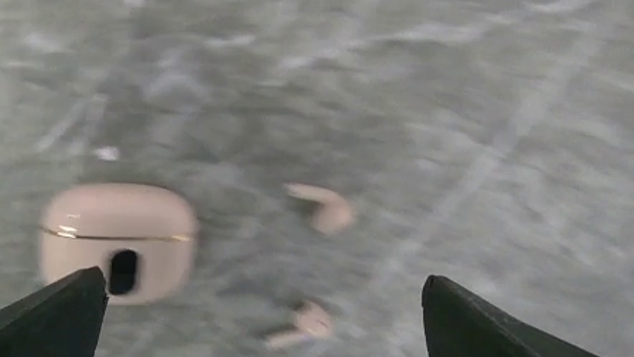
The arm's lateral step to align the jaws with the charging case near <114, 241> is 5.4 cm to the left.
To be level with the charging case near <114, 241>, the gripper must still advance 3.5 cm.
